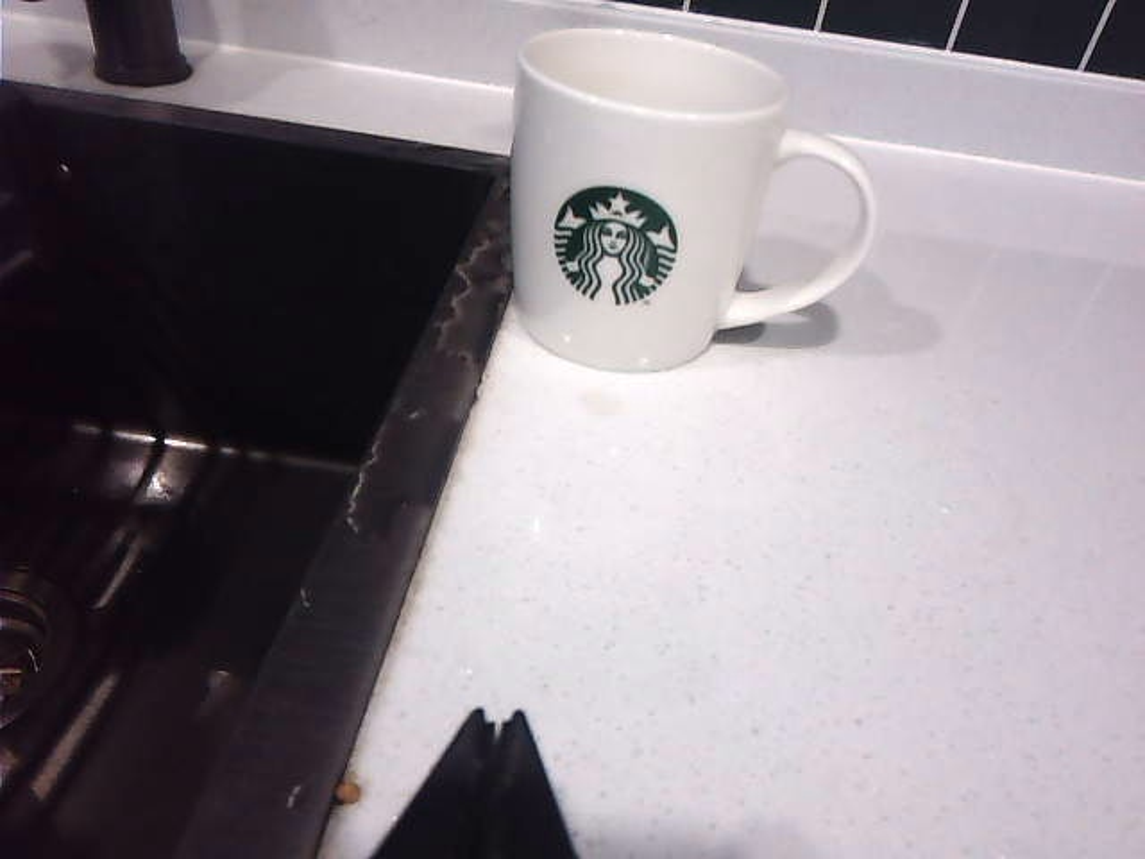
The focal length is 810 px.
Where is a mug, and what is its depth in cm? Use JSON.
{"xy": [650, 135], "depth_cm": 23.3}
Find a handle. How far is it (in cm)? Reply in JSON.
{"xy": [748, 308], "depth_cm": 29.1}
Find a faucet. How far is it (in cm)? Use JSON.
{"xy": [133, 31], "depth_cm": 42.6}
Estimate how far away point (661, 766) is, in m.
0.180
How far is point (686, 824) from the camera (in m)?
0.171
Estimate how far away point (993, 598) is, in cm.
22.5
